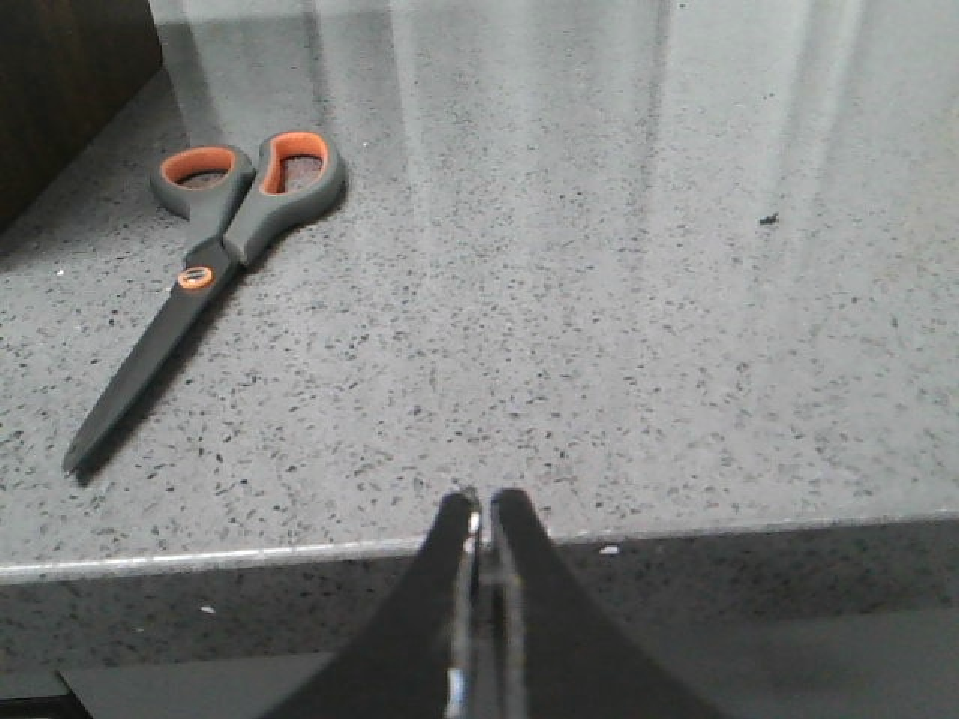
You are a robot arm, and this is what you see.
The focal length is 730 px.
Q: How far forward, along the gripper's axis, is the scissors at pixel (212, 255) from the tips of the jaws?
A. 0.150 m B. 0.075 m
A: A. 0.150 m
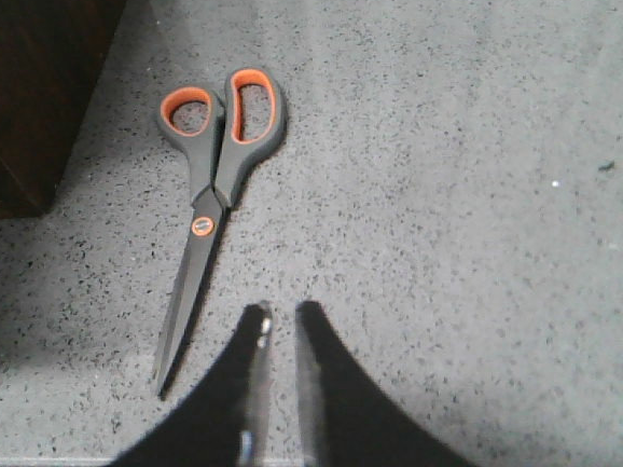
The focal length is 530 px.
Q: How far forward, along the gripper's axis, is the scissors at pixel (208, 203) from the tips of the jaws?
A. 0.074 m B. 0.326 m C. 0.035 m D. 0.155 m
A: D. 0.155 m
